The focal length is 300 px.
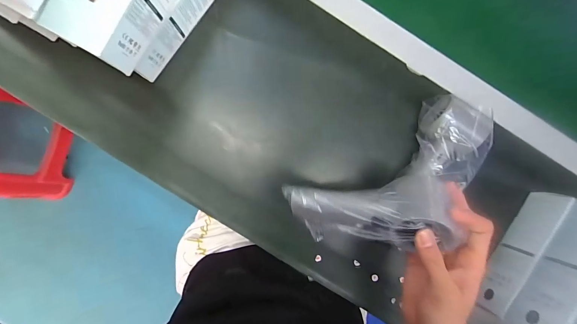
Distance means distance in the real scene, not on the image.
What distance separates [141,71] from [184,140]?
96 millimetres

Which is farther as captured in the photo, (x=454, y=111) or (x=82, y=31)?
(x=454, y=111)

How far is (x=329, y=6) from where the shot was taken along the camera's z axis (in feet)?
1.273

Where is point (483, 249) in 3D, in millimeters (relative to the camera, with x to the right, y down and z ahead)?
(178, 80, 271)

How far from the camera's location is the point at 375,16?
38.6 cm

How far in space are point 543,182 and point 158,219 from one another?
43.82 inches

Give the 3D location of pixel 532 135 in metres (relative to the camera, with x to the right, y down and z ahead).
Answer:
(0.344, -0.037, 0.420)

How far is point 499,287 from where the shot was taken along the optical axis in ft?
1.167

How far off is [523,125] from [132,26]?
0.506 m

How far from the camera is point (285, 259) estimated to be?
15.07 inches

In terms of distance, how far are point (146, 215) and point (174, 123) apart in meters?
0.855

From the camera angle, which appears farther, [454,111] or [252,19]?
[252,19]

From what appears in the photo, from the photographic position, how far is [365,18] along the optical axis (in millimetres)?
387

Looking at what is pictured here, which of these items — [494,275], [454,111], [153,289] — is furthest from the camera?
[153,289]

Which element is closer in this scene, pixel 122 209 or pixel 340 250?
pixel 340 250

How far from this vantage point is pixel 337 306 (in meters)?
0.460

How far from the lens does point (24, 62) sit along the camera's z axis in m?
0.372

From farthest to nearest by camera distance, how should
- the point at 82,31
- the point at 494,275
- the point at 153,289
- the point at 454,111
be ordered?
the point at 153,289 → the point at 494,275 → the point at 454,111 → the point at 82,31

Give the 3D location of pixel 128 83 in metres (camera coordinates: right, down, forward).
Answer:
(-0.205, -0.101, 0.382)

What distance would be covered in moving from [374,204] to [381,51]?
0.693ft

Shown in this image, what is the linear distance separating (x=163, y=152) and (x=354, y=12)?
12.06 inches

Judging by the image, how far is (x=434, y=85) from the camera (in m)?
0.398

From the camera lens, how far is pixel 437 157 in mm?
347
